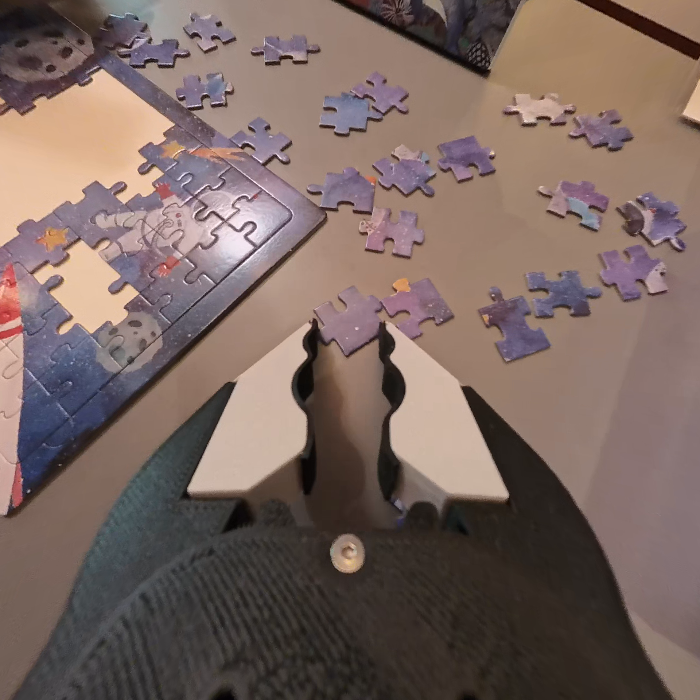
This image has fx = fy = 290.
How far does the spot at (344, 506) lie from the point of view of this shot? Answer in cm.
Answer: 14
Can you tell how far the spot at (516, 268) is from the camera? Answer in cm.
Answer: 17
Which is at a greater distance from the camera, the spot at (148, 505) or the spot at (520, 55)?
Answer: spot at (520, 55)
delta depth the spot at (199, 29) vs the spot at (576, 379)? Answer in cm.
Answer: 7
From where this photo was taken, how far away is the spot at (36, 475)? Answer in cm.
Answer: 14
